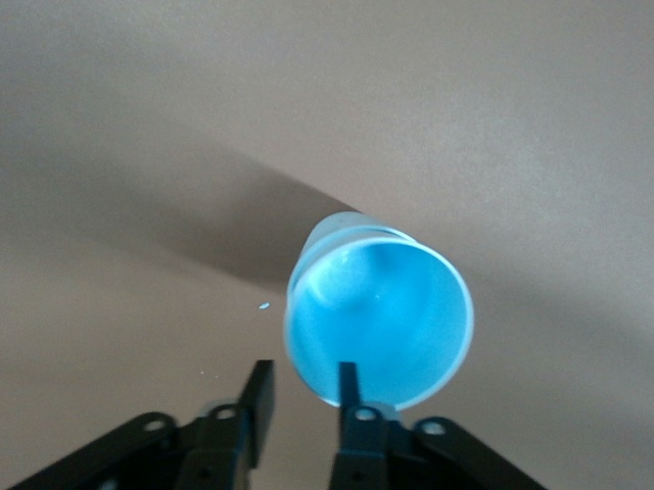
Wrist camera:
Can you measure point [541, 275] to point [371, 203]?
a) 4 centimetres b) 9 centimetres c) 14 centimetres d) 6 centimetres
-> c) 14 centimetres
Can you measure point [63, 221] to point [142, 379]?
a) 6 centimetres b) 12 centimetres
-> b) 12 centimetres
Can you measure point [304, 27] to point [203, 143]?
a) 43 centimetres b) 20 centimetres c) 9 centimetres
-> c) 9 centimetres
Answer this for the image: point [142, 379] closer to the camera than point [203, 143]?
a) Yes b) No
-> b) No
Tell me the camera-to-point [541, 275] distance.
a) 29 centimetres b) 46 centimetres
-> a) 29 centimetres
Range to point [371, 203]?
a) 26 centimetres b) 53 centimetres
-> a) 26 centimetres
